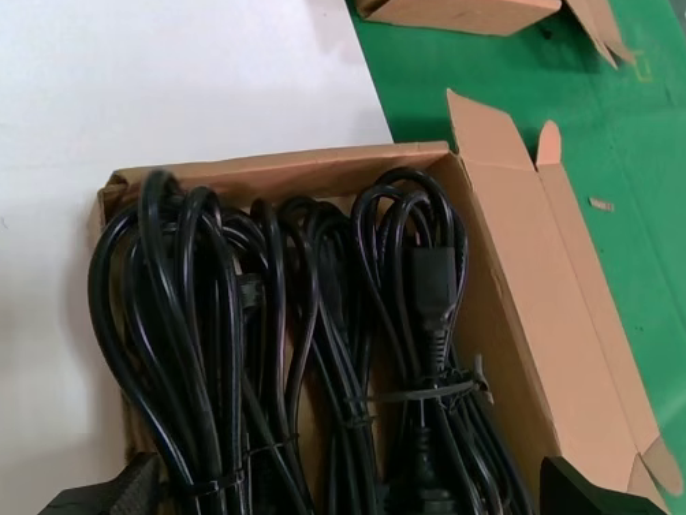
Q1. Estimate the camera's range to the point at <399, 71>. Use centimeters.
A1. 37.3 centimeters

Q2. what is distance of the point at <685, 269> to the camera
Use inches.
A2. 21.7 inches

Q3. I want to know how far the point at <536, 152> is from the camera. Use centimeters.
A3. 45.2 centimeters

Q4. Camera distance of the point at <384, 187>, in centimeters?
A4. 25.5 centimeters

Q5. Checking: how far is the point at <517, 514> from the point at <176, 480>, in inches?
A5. 6.9 inches

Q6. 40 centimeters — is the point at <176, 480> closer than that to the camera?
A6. yes

